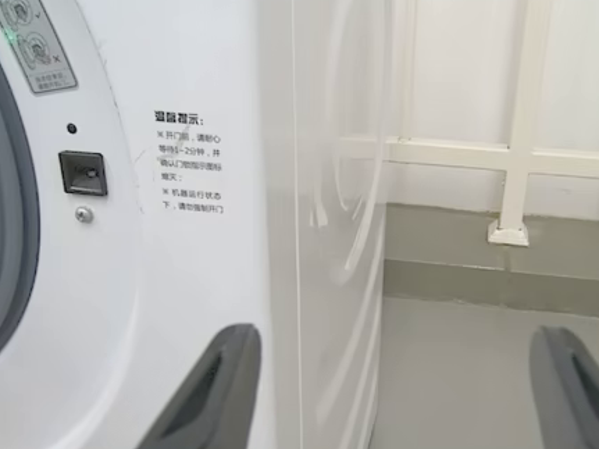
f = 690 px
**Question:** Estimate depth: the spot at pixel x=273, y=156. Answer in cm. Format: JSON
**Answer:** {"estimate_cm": 33.3}

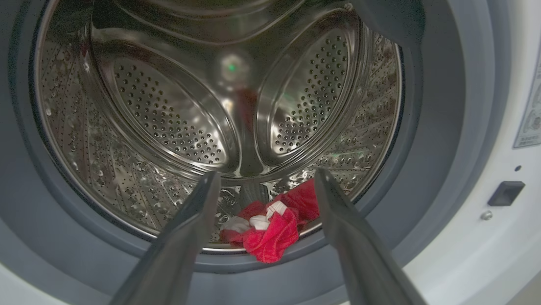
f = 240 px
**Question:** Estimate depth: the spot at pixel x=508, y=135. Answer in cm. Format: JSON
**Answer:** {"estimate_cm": 14.6}

